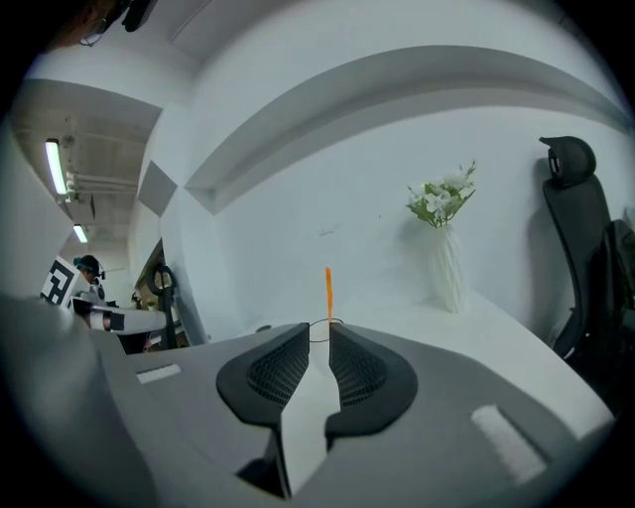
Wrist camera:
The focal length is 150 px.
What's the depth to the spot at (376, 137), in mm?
Approximately 388mm.
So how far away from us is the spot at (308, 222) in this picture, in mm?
Close to 502mm.
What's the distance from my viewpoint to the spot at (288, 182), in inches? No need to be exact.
About 20in.
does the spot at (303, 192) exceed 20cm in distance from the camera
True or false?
true
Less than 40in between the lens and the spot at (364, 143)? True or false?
true
